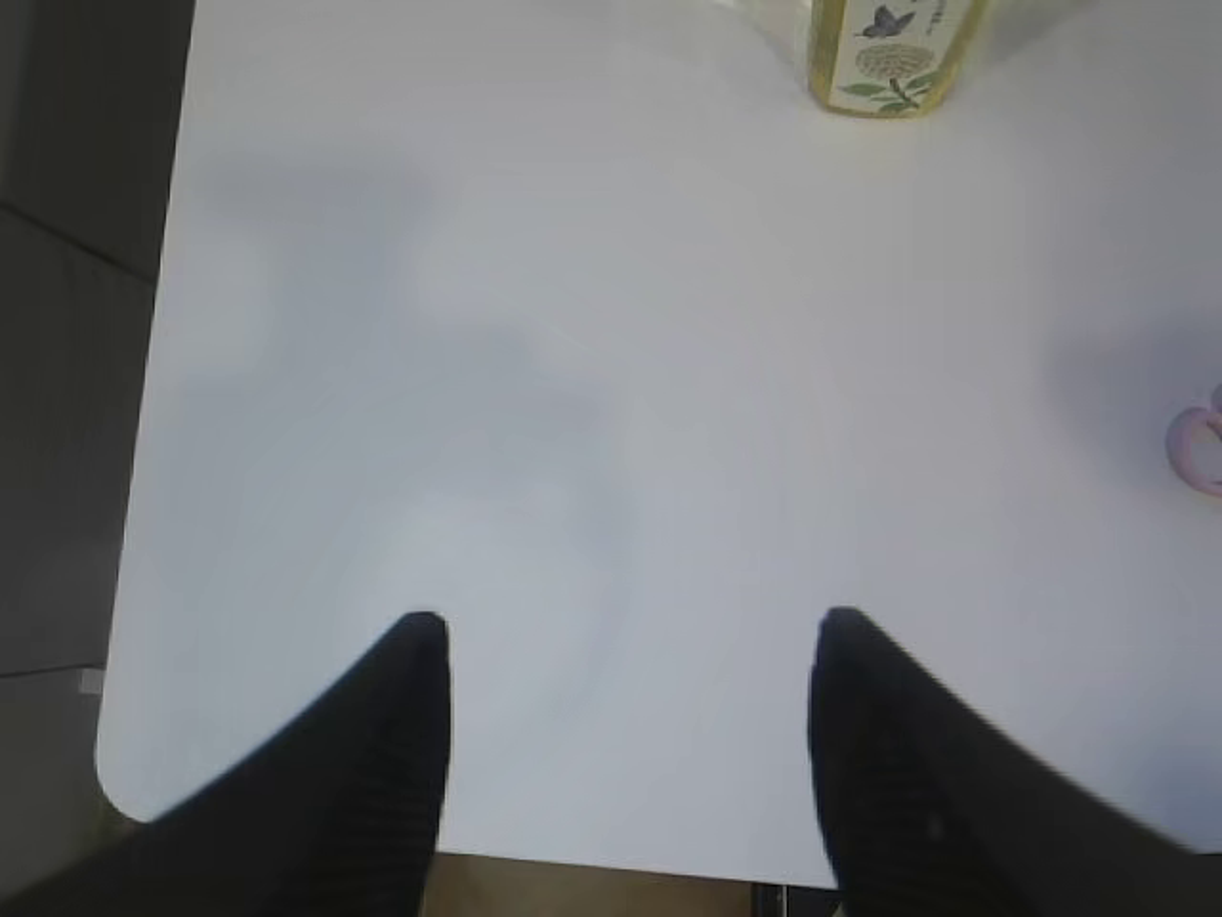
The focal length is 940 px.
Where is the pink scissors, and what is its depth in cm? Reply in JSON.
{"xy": [1198, 421], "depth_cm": 37.2}
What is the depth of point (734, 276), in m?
0.41
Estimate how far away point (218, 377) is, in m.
0.43
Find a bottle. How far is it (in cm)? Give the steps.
Position in the image: (884, 58)
Edge pixels: (808, 59), (963, 59)
Size in the image = 963 - 808 = 155 px
Actual size ≈ 5.8 cm
Distance from the camera = focal length × actual size / size in the image = 940 × 5.8 / 155 = 35.2 cm
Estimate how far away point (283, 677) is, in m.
0.40
